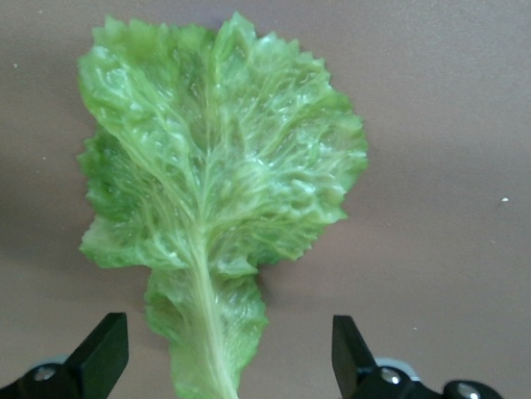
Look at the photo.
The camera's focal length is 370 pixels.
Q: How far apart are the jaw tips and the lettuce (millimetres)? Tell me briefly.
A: My estimate: 76 mm.
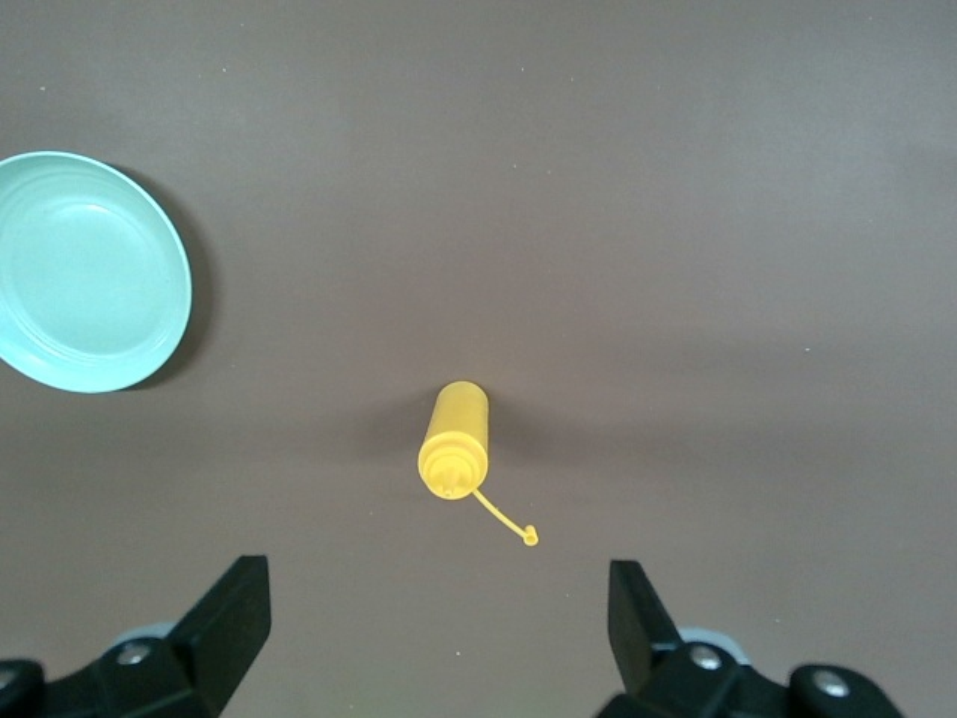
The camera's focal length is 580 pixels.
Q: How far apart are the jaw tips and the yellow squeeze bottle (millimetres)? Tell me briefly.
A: My estimate: 211 mm.
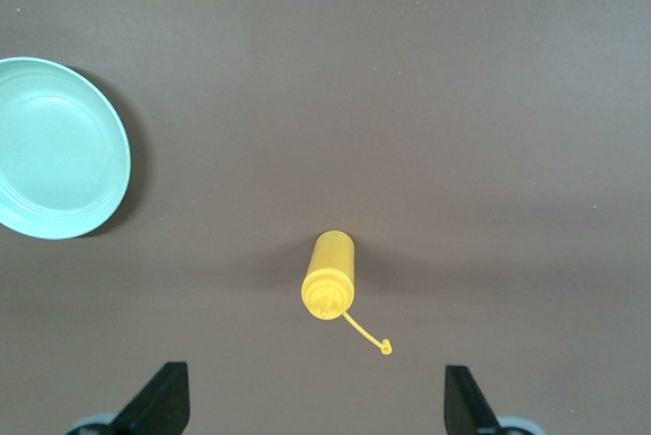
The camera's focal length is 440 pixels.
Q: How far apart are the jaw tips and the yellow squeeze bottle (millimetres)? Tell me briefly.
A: My estimate: 211 mm.
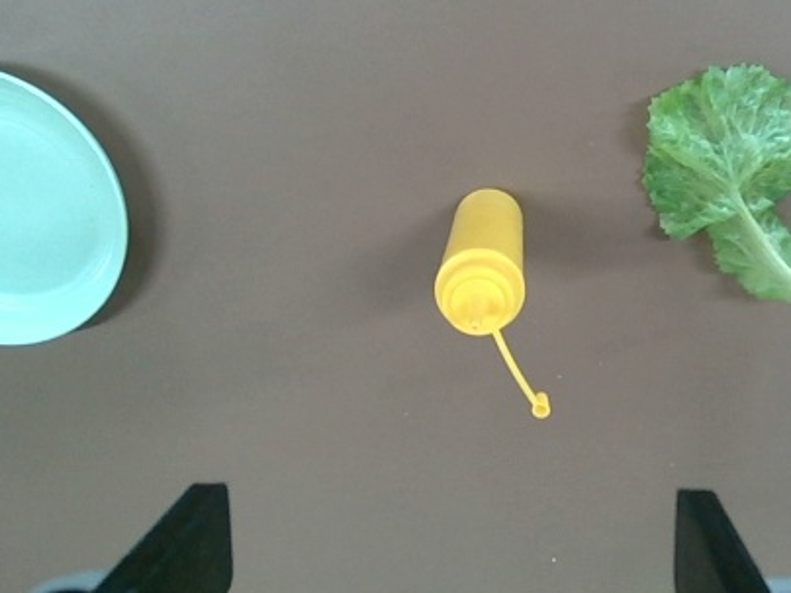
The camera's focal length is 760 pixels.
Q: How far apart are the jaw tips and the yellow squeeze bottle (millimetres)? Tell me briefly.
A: My estimate: 223 mm.
